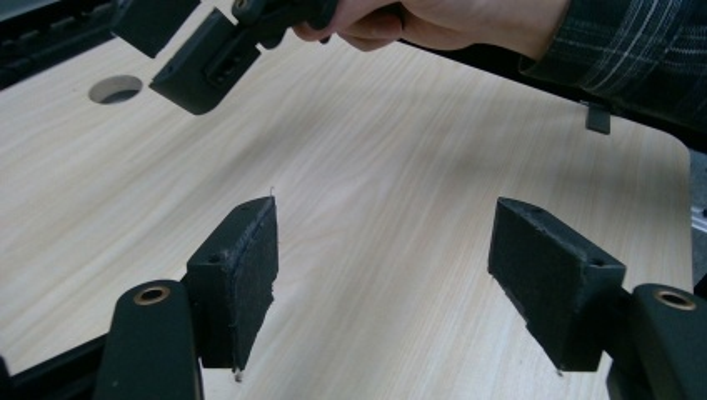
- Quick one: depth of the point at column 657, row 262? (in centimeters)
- Approximately 26.7 centimeters.
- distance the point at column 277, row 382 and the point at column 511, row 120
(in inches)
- Approximately 12.3 inches.
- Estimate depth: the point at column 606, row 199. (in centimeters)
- Approximately 30.3 centimeters.
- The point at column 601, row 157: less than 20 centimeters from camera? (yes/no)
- No.
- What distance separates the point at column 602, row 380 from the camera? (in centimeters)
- Approximately 21.5 centimeters.
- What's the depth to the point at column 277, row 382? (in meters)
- Approximately 0.204 meters.
